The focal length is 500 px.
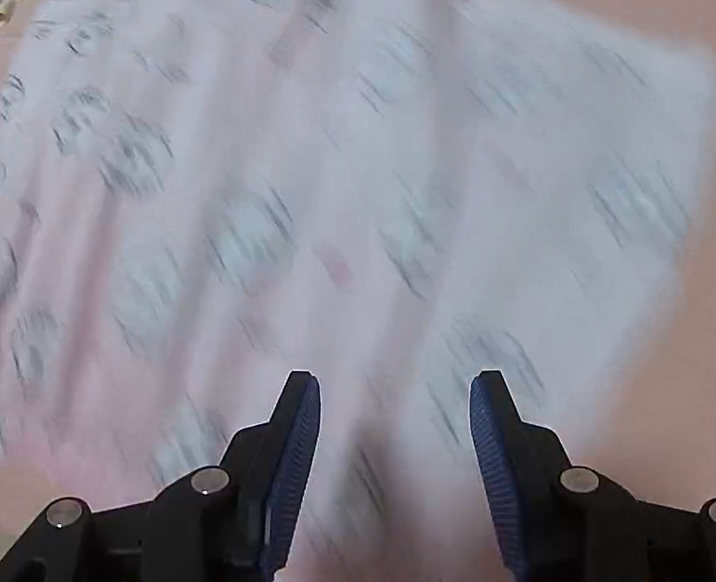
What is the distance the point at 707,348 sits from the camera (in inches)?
7.44

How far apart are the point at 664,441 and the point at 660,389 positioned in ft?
0.077

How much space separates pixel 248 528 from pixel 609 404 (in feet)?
0.550

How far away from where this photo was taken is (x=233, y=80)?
259mm

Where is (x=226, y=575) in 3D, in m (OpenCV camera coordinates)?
(-0.022, 0.046, 0.069)

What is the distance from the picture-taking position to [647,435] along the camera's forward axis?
18.3 centimetres

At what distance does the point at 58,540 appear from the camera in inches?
2.49

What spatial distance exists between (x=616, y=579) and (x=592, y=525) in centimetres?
1.2

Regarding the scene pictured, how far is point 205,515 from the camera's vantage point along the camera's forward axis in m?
0.075

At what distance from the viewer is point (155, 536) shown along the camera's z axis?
6.8 cm

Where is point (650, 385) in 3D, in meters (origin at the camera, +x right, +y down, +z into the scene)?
(0.125, 0.044, 0.189)

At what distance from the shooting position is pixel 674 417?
18.3cm

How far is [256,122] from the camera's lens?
0.250m

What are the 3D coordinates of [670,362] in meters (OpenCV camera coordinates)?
(0.136, 0.035, 0.190)

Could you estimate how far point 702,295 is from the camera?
194mm
